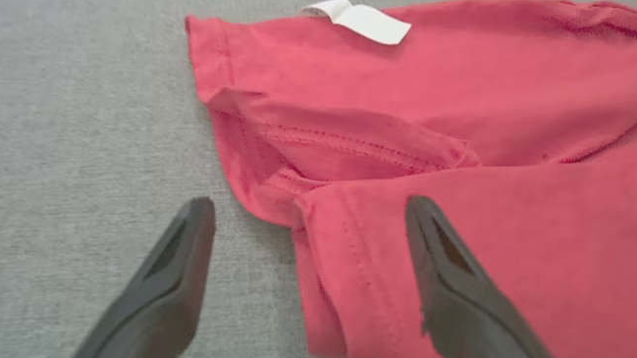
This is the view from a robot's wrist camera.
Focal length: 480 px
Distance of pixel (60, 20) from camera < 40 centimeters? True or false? true
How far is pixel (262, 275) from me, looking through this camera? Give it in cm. 16.1 centimeters
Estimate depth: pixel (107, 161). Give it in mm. 183 millimeters
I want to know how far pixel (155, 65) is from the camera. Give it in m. 0.222 meters
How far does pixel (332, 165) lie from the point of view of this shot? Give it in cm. 16.3 centimeters
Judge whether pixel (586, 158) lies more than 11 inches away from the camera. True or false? false
